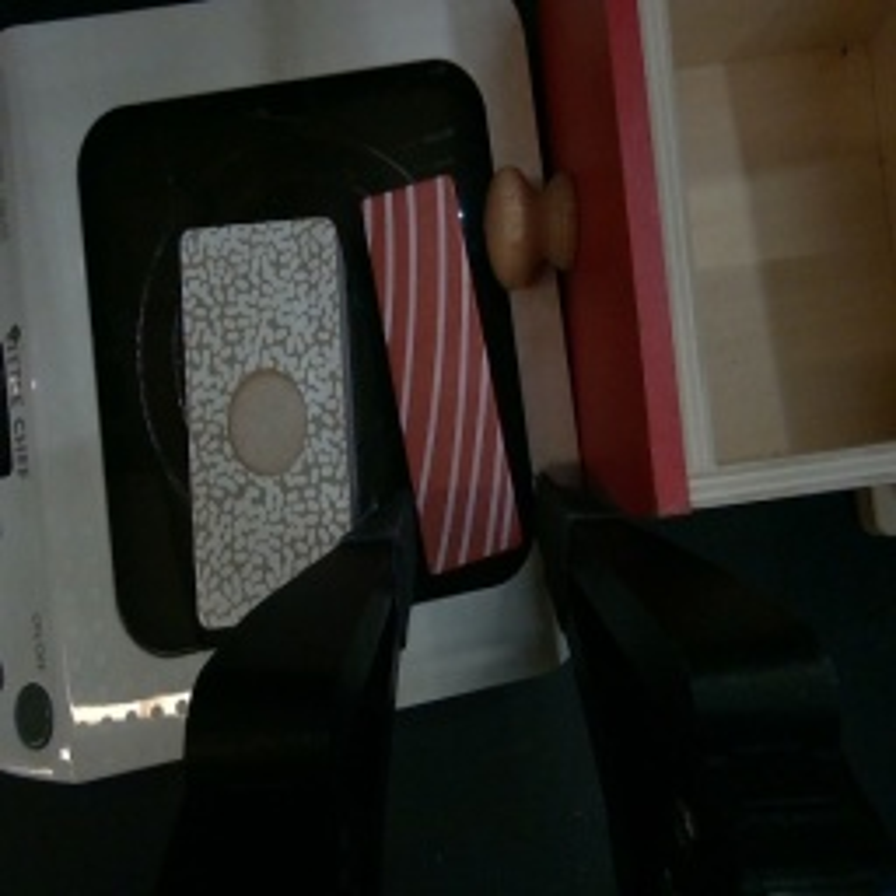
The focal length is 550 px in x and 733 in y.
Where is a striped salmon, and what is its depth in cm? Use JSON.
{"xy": [449, 369], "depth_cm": 14.9}
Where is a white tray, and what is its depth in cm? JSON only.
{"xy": [71, 351], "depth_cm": 15.1}
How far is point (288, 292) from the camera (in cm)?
14.0
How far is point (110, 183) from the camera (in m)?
0.160
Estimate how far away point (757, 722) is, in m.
0.071
